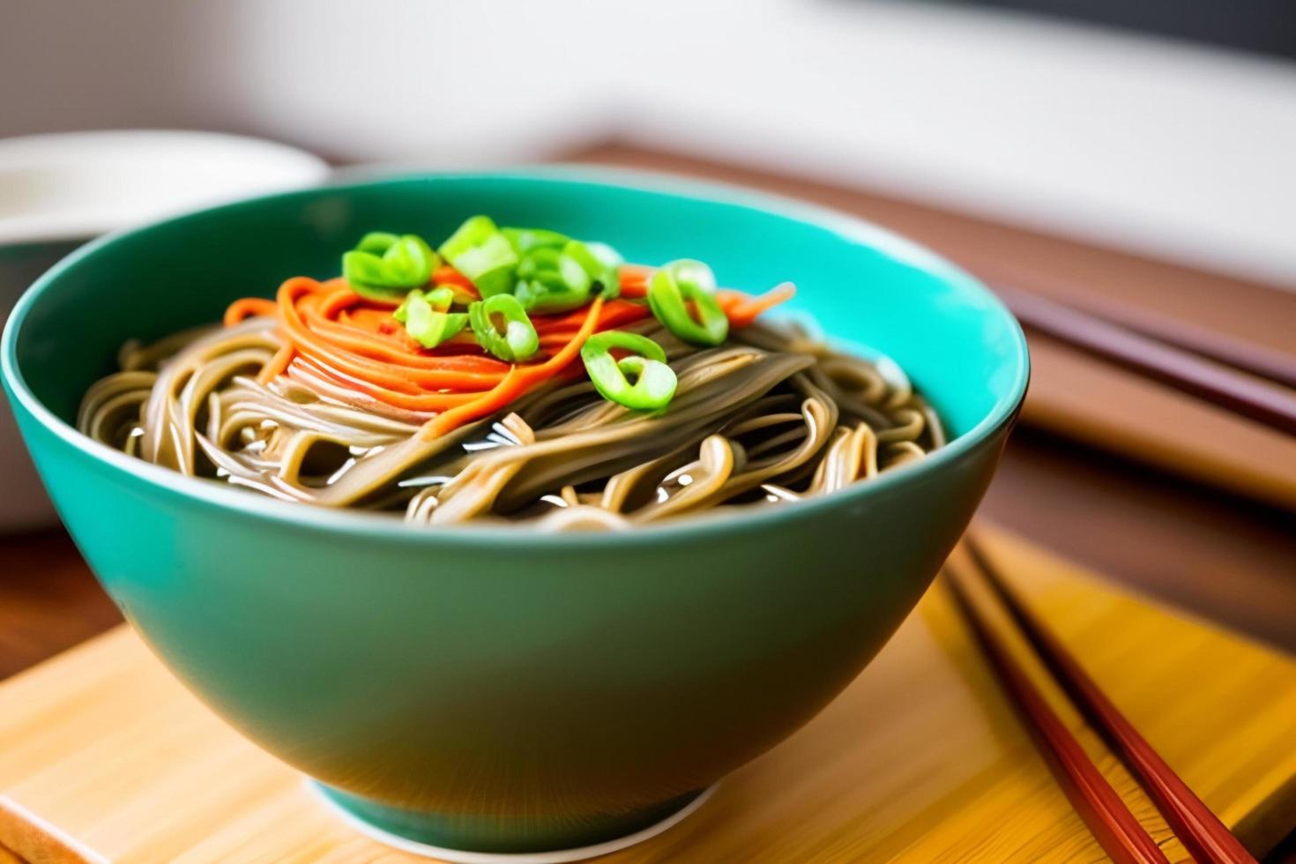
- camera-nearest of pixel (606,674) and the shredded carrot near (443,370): pixel (606,674)
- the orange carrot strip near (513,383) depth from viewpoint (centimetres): 29
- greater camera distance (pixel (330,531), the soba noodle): soba noodle
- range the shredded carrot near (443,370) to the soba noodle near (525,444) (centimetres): 2
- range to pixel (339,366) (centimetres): 30
